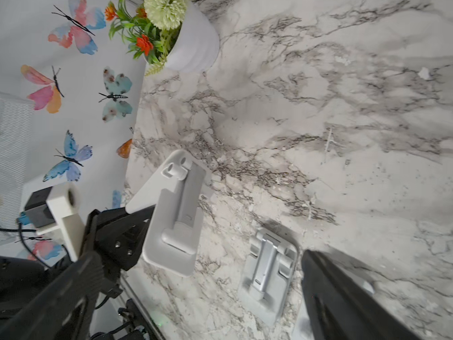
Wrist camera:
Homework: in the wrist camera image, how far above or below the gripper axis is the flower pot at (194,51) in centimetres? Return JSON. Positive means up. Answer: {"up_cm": 3.4}
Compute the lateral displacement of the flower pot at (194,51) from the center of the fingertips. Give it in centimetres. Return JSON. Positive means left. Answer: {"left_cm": 0.5}
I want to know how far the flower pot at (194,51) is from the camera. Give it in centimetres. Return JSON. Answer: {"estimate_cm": 40.4}
